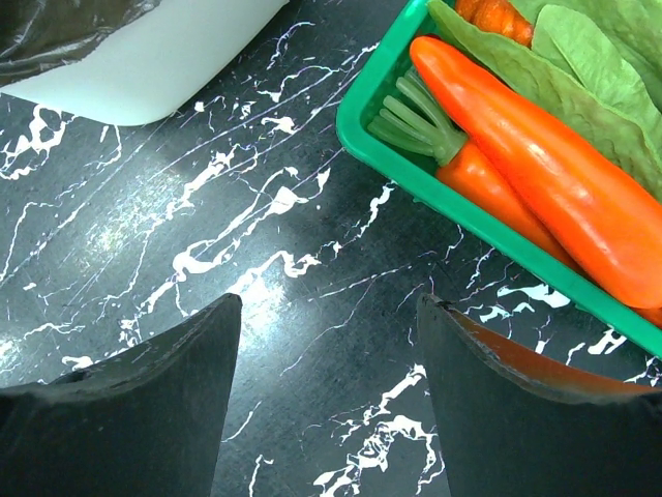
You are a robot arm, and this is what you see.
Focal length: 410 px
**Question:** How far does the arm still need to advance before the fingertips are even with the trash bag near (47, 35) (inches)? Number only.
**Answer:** 1.6

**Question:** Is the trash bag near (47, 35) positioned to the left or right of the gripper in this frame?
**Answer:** left

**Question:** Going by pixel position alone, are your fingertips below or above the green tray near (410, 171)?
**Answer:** below

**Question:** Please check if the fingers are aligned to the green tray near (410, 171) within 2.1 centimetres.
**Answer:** no

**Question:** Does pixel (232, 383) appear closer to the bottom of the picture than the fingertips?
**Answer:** yes

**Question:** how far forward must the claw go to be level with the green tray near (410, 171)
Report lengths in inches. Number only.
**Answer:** 3.1

